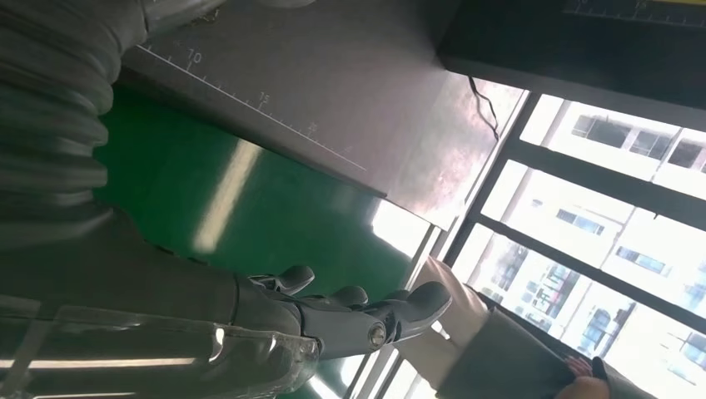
I'd like the distance from the camera to the surface at (455, 51). A rough figure will do.
around 0.33 metres
Distance from camera: which is greater, the surface at (187, 72) or the surface at (565, 30)?
the surface at (565, 30)
Tell me how far into the scene the surface at (140, 58) sits, measured from the camera. A rough figure will do.
around 0.16 metres
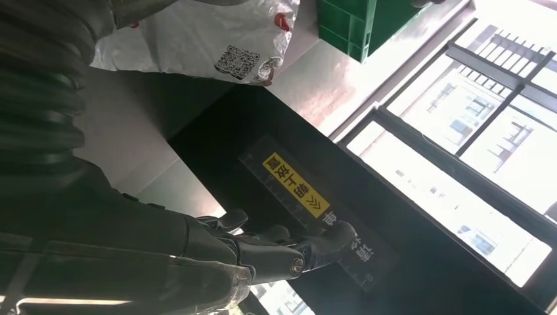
I'd like the distance from the camera to the surface at (375, 289). A rough figure will do.
around 0.25 metres
Distance from camera: which is greater, the surface at (289, 130) or the surface at (343, 277)?
the surface at (289, 130)
Tell me how far into the scene the surface at (272, 130) sits, measured from the camera. A rough figure will do.
around 0.34 metres
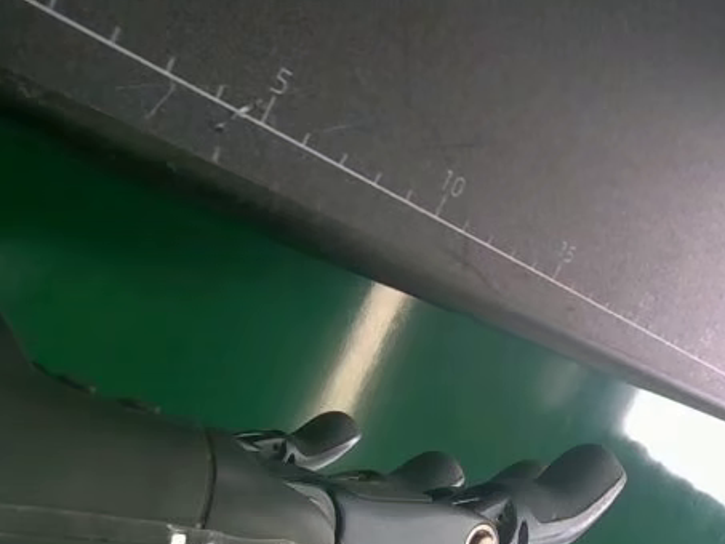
I'd like the distance from the camera to the surface at (133, 149). A rough figure will do.
around 0.12 metres
Distance from camera: which is greater, the surface at (45, 42) or the surface at (520, 60)?
the surface at (520, 60)
Tell me how far into the scene the surface at (480, 189) sits, measured from the camera. A rough figure will do.
around 0.17 metres
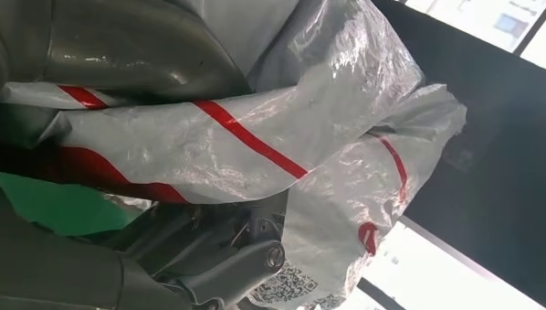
I'd like the distance from the camera to the surface at (530, 135). A rough figure will do.
around 0.27 metres
Tell me how far into the scene the surface at (416, 28) sits, measured from the camera. A rough figure will do.
around 0.31 metres
